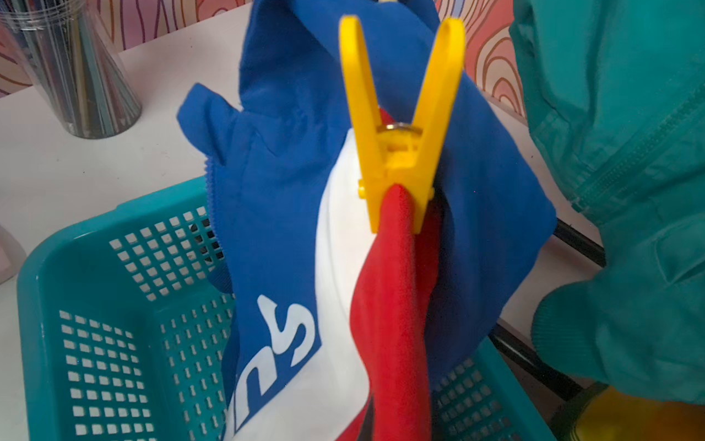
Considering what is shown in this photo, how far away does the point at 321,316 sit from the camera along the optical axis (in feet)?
0.496

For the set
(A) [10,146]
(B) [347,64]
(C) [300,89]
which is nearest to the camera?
(B) [347,64]

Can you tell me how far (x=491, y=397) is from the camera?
10.65 inches

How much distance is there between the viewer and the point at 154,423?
1.030 feet

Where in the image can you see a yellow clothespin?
[400,128]

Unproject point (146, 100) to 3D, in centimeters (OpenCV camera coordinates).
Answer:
(-26.4, -14.9, 51.2)

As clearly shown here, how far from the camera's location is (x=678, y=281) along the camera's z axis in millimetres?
115

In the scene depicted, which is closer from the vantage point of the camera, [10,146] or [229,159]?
[229,159]

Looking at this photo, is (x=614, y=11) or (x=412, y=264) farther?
(x=614, y=11)

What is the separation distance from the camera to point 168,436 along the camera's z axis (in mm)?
317

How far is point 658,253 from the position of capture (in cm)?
12.5

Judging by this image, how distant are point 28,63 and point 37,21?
59 mm

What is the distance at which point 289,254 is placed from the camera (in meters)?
0.198

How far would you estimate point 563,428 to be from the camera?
0.828 ft

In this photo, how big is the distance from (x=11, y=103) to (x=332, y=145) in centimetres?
51.8

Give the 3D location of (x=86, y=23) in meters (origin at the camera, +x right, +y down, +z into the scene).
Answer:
(-0.261, -0.184, 0.391)

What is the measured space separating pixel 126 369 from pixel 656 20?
41.3cm

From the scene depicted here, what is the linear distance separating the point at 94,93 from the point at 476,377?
47.4cm
